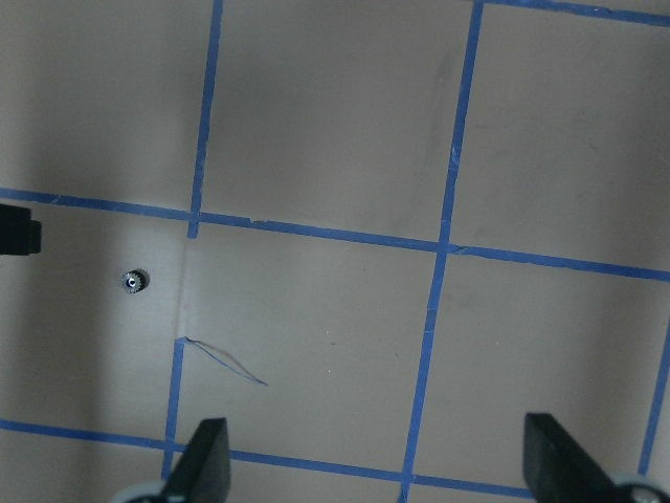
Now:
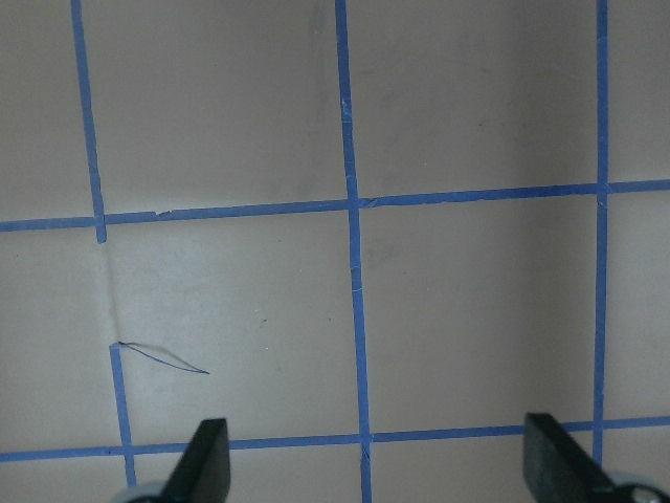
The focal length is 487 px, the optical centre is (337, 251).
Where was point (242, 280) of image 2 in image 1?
[319, 300]
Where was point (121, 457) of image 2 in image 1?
[161, 452]
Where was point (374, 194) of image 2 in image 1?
[465, 242]
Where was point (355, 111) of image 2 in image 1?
[462, 161]
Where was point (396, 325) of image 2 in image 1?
[459, 373]
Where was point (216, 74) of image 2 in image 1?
[337, 101]
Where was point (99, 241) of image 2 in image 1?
[190, 236]
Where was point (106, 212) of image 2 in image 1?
[202, 210]
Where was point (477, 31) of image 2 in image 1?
[593, 109]
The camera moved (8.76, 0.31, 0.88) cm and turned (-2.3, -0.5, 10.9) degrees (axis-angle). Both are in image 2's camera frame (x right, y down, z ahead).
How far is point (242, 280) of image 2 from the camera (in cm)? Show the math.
Match in image 1: (319, 300)
Lens distortion: small
With the camera's turn undone = (319, 300) rotated by (2.3, 0.5, -10.9) degrees = (331, 283)
Parallax in x = 331 - 242 = 89 px
Pixels from centre = 331 - 337 = -6 px
Depth = (focal length × move right - pixels from centre × move ahead) / parallax = (487 × 8.76 - (-6) × 0.88) / 89 = (4266.12 - (-5.28)) / 89 = 4271.4 / 89 = 48.0 cm
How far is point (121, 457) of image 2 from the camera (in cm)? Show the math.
Match in image 1: (161, 452)
Lens distortion: small
With the camera's turn undone = (161, 452) rotated by (2.3, 0.5, -10.9) degrees = (207, 458)
Parallax in x = 207 - 121 = 86 px
Pixels from centre = 207 - 337 = -130 px
Depth = (focal length × move right - pixels from centre × move ahead) / parallax = (487 × 8.76 - (-130) × 0.88) / 86 = (4266.12 - (-114.4)) / 86 = 4380.52 / 86 = 50.9 cm
